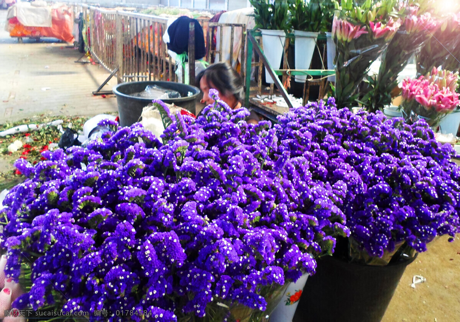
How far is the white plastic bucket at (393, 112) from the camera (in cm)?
270.3
